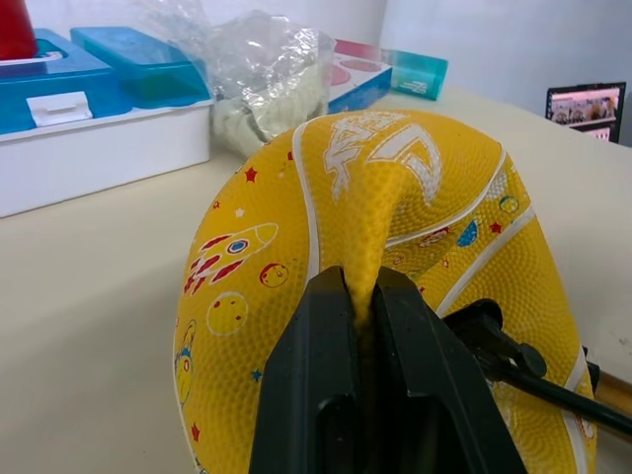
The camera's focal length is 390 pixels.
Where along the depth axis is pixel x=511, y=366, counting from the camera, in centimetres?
~12.8 cm
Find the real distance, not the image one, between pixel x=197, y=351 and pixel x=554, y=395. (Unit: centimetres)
~11.4 cm
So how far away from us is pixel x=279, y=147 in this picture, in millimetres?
~135 mm
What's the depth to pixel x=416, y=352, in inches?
~2.5 in
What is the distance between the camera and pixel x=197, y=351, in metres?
~0.105 m
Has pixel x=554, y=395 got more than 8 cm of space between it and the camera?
yes
